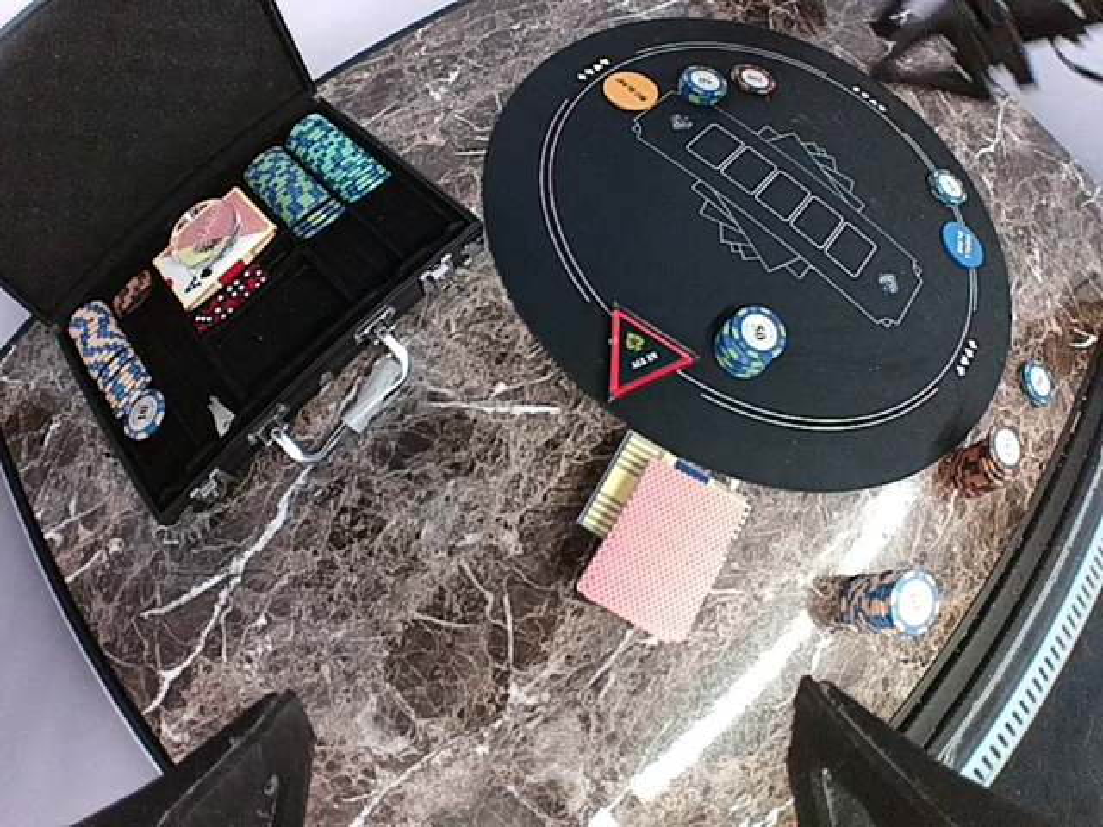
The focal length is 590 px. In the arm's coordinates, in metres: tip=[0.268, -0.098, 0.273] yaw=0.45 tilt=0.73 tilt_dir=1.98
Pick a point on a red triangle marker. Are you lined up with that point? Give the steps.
Red triangle marker: at (645, 357)
Going straight down, the gripper lands at: (533, 638)
Gap right in the image ≈ 0.075 m
Gap up in the image ≈ 0.179 m
Image right, in the arm's axes = (cos(yaw), sin(yaw)) = (cos(0.45), sin(0.45)) = (0.900, 0.435)
Image up, in the arm's axes = (-sin(yaw), cos(yaw)) = (-0.435, 0.900)
Move = gap right * image right + gap up * image up = 0.075 * (0.900, 0.435) + 0.179 * (-0.435, 0.900) = (-0.010, 0.194) m
Target = tip + move = (0.268, -0.098) + (-0.010, 0.194) = (0.258, 0.096) m
Length of the move = sqrt((-0.010)^2 + 0.194^2) = 0.194 m
Lined up (within 0.02 m)? 0.194 >= 0.02, so no
